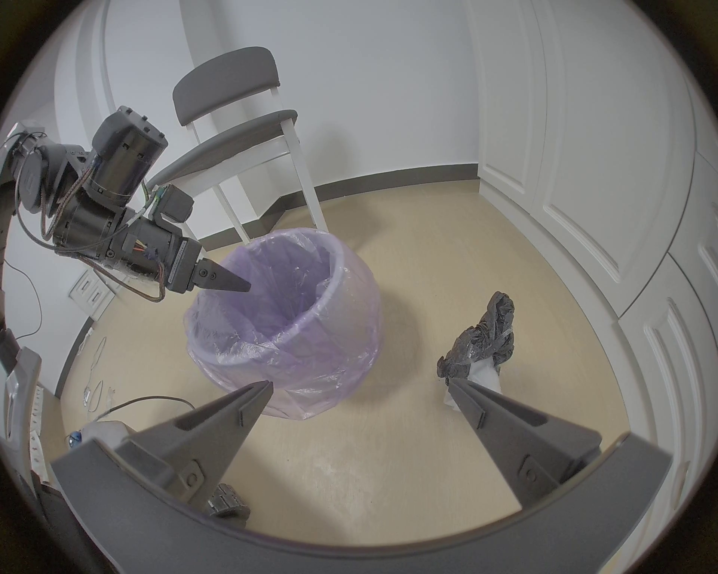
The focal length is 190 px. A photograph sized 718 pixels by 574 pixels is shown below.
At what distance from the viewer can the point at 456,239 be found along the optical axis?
1.901 feet

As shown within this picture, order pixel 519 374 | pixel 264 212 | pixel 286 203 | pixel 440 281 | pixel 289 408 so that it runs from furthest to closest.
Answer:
pixel 286 203 → pixel 264 212 → pixel 440 281 → pixel 519 374 → pixel 289 408

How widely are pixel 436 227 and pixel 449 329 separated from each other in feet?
1.348

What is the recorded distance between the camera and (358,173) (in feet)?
3.105

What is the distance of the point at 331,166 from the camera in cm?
92.3

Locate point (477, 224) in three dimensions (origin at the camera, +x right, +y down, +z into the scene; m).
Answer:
(0.431, -0.230, 0.616)

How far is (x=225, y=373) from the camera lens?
6.21 inches

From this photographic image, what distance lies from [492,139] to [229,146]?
0.847m

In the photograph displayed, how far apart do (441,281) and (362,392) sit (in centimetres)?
32.4

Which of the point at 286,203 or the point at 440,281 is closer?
the point at 440,281

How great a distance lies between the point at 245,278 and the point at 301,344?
189mm

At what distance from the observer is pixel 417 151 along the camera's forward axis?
842mm

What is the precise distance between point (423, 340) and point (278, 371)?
0.997 feet

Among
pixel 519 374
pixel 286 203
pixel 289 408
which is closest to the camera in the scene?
pixel 289 408

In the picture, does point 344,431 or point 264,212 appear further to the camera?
point 264,212

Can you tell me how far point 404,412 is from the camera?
11.53 inches

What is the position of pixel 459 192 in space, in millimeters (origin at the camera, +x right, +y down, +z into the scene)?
(493, -464, 825)

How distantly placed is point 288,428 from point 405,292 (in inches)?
15.55

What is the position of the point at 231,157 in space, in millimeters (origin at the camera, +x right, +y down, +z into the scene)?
(-270, -275, 318)

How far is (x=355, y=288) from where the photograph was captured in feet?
0.660

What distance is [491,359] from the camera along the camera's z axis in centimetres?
23.5

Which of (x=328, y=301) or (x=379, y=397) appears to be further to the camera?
(x=379, y=397)

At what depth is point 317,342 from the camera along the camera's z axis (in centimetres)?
16.9
